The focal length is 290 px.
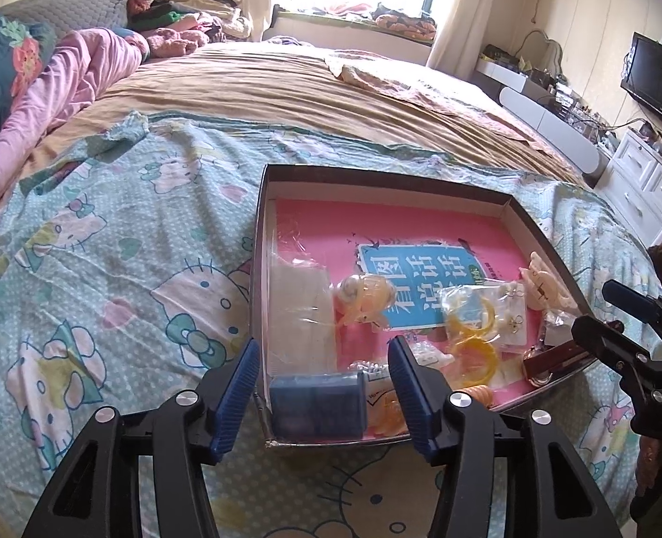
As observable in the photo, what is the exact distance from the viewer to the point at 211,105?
0.447 metres

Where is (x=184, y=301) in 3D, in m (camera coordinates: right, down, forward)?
(-0.101, 0.022, 0.181)

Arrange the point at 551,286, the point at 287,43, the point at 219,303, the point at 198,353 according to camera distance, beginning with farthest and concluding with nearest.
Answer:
the point at 287,43, the point at 551,286, the point at 219,303, the point at 198,353

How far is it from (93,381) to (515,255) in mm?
406

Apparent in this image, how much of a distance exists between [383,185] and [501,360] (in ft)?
0.649

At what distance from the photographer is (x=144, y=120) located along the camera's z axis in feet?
1.174

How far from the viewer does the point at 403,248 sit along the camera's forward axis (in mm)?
254

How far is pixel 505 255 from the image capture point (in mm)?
282

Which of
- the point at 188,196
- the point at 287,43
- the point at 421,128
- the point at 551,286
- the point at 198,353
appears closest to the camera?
the point at 198,353

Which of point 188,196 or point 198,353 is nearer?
point 198,353

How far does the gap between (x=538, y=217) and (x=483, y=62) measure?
263.7 cm

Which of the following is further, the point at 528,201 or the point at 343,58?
the point at 343,58

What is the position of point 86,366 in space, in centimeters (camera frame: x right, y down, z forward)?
(-15.8, 6.3, 13.1)

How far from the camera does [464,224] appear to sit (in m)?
0.306

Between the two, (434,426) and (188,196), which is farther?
(188,196)

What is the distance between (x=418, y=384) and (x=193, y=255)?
19.1 centimetres

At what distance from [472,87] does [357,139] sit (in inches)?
54.73

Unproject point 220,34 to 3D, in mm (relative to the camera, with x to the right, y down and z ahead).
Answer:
(-697, -1531, 1328)

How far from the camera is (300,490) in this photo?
0.388 feet

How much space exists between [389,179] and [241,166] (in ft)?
0.555

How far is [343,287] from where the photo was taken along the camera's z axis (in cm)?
16.9

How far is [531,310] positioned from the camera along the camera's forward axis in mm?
233

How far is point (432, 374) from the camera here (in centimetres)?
8.7
